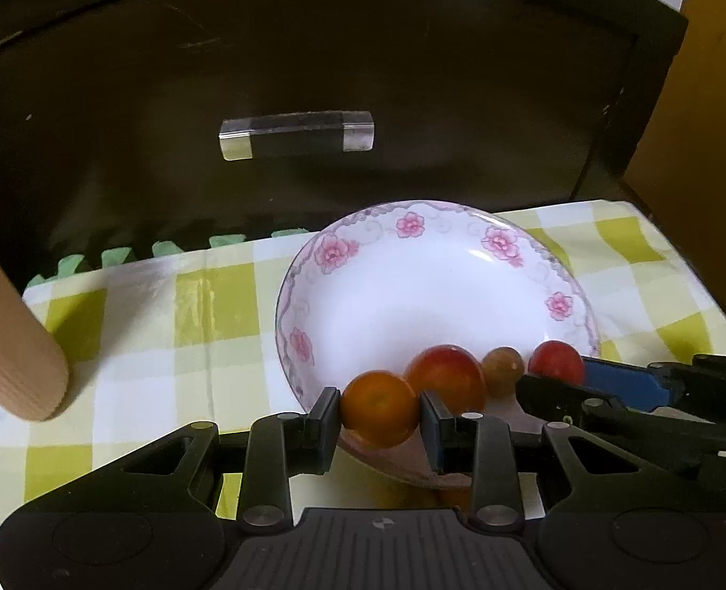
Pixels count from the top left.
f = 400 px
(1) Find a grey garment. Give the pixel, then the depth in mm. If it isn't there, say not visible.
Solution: not visible
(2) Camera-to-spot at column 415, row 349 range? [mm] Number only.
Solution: 230
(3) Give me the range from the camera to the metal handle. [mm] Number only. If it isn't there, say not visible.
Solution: 217
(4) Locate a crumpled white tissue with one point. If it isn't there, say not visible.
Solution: not visible
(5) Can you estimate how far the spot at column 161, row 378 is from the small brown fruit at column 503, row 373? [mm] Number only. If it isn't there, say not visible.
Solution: 196
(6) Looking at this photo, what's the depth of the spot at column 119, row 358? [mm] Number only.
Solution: 217
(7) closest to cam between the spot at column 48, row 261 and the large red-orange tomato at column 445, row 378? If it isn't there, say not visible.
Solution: large red-orange tomato at column 445, row 378
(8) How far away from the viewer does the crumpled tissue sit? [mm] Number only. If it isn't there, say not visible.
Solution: not visible
